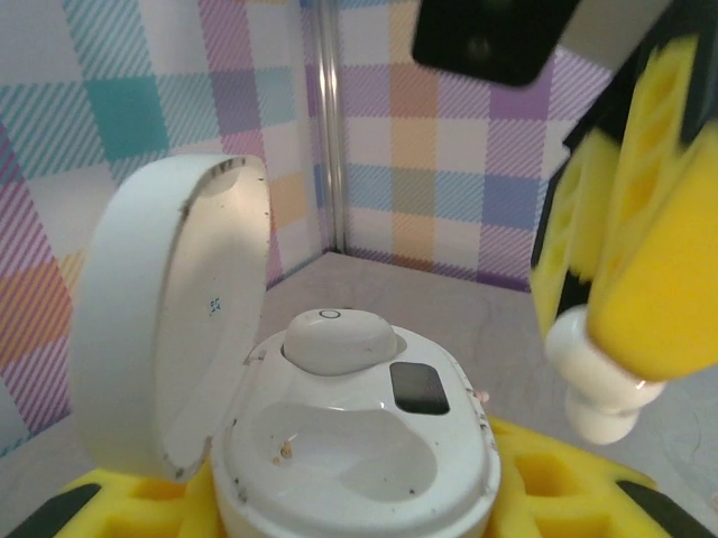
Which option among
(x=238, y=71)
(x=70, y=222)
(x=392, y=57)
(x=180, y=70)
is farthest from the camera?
(x=392, y=57)

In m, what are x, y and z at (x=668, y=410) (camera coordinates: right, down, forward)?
(0.328, 0.146, 0.454)

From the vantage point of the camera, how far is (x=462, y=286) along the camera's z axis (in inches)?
28.42

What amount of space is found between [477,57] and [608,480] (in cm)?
11.7

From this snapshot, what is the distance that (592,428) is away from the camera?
8.6 centimetres

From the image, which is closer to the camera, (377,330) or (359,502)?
(359,502)

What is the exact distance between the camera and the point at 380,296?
27.87 inches

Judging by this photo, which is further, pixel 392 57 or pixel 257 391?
pixel 392 57

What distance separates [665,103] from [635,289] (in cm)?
3.9

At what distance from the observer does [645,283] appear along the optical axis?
2.78 inches

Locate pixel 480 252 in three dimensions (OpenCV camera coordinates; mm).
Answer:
(230, -32, 792)

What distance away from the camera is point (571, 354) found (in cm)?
8.1

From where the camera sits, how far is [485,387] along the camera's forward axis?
0.502 m

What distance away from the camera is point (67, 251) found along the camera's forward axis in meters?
0.487

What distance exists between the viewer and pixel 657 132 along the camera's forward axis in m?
0.082

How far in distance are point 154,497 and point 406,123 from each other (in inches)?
30.60

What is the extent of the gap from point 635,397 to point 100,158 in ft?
1.842
